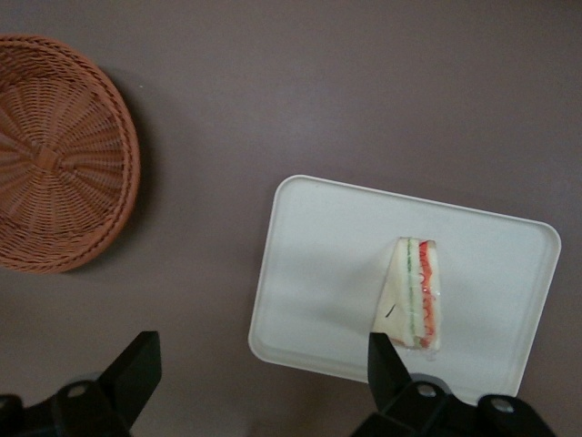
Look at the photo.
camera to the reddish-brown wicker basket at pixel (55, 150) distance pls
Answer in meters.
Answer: It's 0.477 meters away.
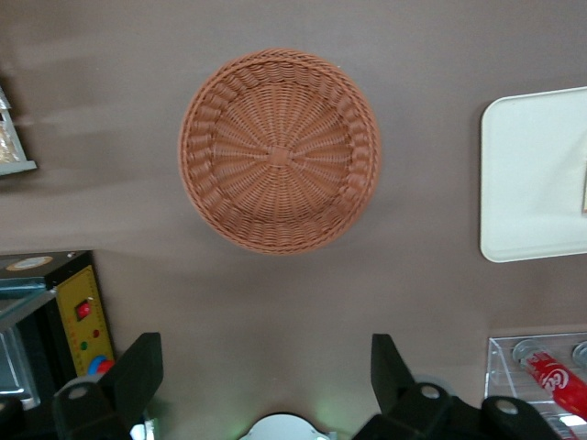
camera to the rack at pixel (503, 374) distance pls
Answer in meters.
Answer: It's 0.659 meters away.
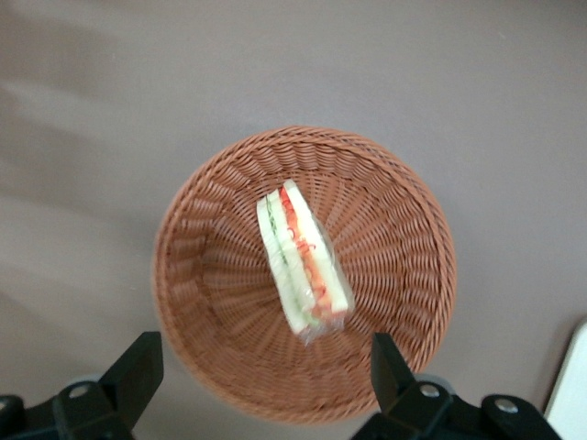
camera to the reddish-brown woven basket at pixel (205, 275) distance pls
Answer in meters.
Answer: It's 0.387 meters away.
